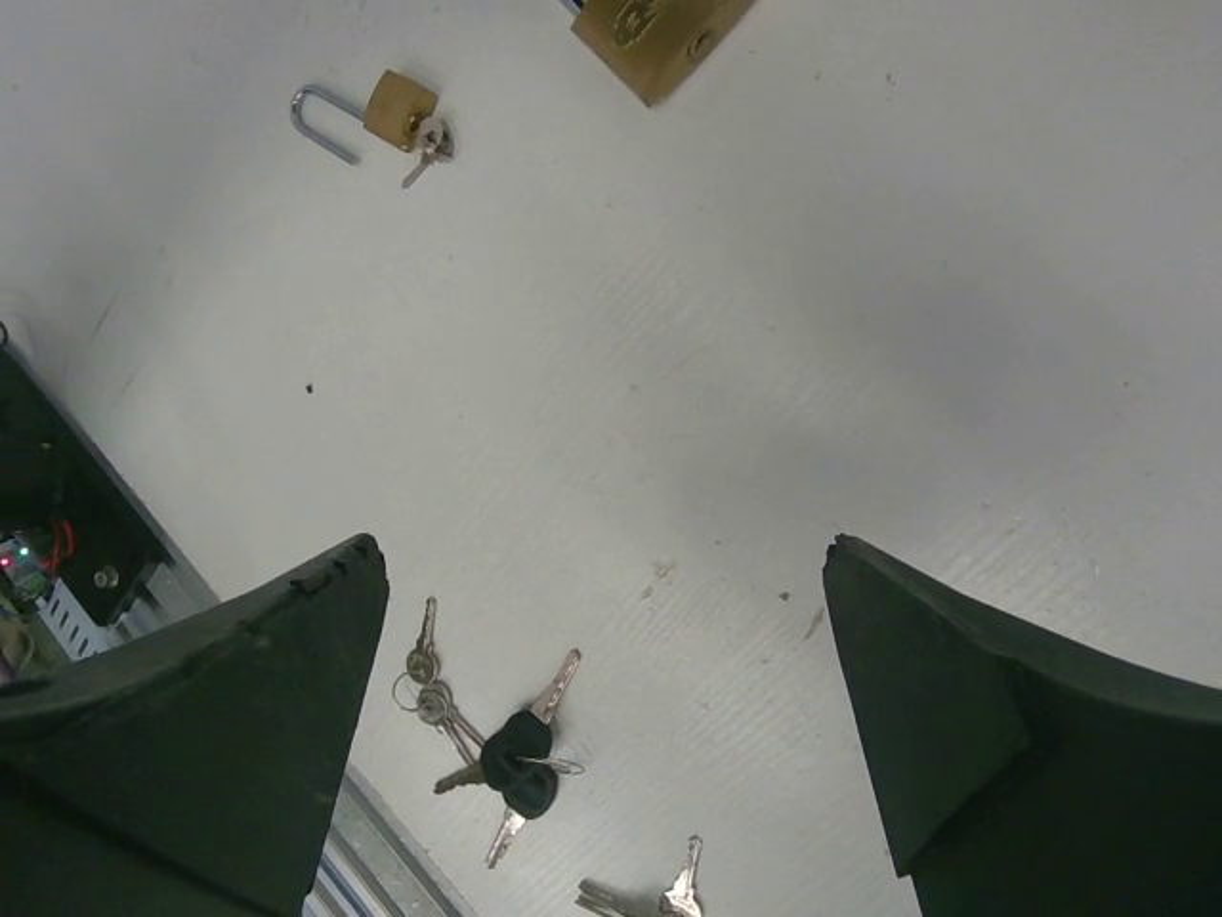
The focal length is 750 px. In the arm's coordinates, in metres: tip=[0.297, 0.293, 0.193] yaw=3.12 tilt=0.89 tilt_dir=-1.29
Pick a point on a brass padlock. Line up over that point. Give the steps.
Brass padlock: at (652, 39)
Going straight down, the gripper lands at: (751, 489)
Gap right in the image: about -0.039 m
Gap up in the image: about 0.183 m
Image right, in the arm's axes = (cos(yaw), sin(yaw)) = (cos(3.12), sin(3.12)) = (-1.000, 0.022)
Image up, in the arm's axes = (-sin(yaw), cos(yaw)) = (-0.022, -1.000)
Move = gap right * image right + gap up * image up = -0.039 * (-1.000, 0.022) + 0.183 * (-0.022, -1.000) = (0.035, -0.184) m
Goal = tip + move = (0.297, 0.293) + (0.035, -0.184) = (0.332, 0.109) m
Distance to move = sqrt(0.035^2 + (-0.184)^2) = 0.187 m
Lined up before the move (within 0.02 m)? 0.187 >= 0.02, so no
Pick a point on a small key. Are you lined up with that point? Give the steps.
Small key: at (434, 142)
Going straight down, the gripper lands at: (751, 489)
Gap right in the image: about -0.149 m
Gap up in the image: about 0.160 m
Image right, in the arm's axes = (cos(yaw), sin(yaw)) = (cos(3.12), sin(3.12)) = (-1.000, 0.022)
Image up, in the arm's axes = (-sin(yaw), cos(yaw)) = (-0.022, -1.000)
Move = gap right * image right + gap up * image up = -0.149 * (-1.000, 0.022) + 0.160 * (-0.022, -1.000) = (0.145, -0.163) m
Goal = tip + move = (0.297, 0.293) + (0.145, -0.163) = (0.442, 0.130) m
Distance to move = sqrt(0.145^2 + (-0.163)^2) = 0.218 m
Lined up (within 0.02 m)? 0.218 >= 0.02, so no
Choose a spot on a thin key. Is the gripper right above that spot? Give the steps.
Thin key: at (684, 887)
Going straight down, the gripper lands at: (751, 489)
Gap right in the image: about -0.027 m
Gap up in the image: about -0.181 m
Image right, in the arm's axes = (cos(yaw), sin(yaw)) = (cos(3.12), sin(3.12)) = (-1.000, 0.022)
Image up, in the arm's axes = (-sin(yaw), cos(yaw)) = (-0.022, -1.000)
Move = gap right * image right + gap up * image up = -0.027 * (-1.000, 0.022) + (-0.181) * (-0.022, -1.000) = (0.031, 0.180) m
Goal = tip + move = (0.297, 0.293) + (0.031, 0.180) = (0.328, 0.473) m
Distance to move = sqrt(0.031^2 + 0.180^2) = 0.183 m
Lined up (within 0.02 m)? 0.183 >= 0.02, so no
